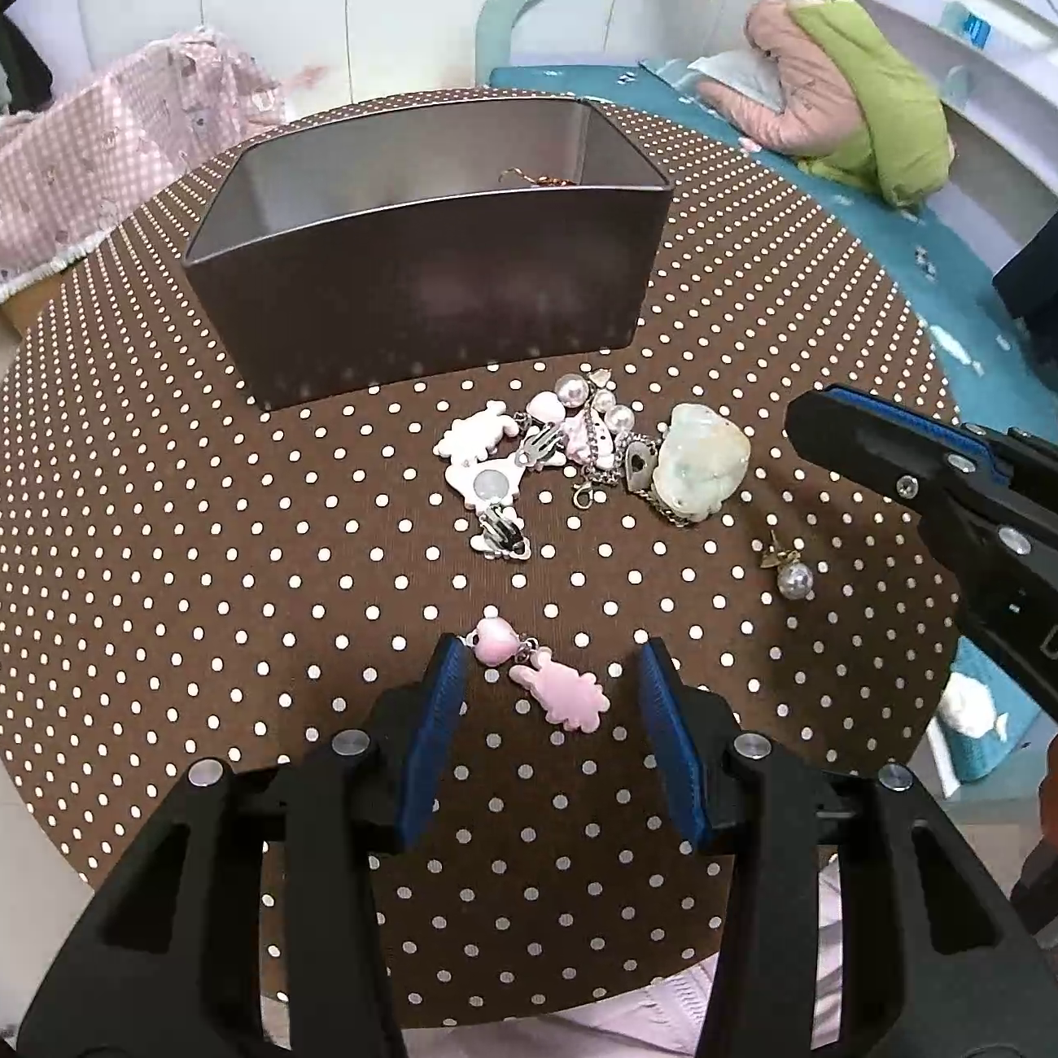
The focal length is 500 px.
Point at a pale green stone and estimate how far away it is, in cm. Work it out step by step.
Position in the image: (701, 461)
Edge pixels: (673, 518), (721, 416)
Span in the image = sqrt((721 - 673)^2 + (518 - 416)^2) = 113 px
Physical span ≈ 3.4 cm
Distance from the camera = focal length * physical span / span in the image = 500 * 3.4 / 113 = 15.0 cm
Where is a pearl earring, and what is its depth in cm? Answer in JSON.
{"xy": [793, 580], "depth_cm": 14.2}
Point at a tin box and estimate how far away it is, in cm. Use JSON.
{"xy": [421, 269], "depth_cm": 12.7}
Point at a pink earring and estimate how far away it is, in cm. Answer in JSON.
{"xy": [559, 692], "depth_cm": 12.5}
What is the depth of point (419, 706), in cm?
8.9
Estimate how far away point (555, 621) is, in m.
0.135
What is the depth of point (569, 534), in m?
0.146
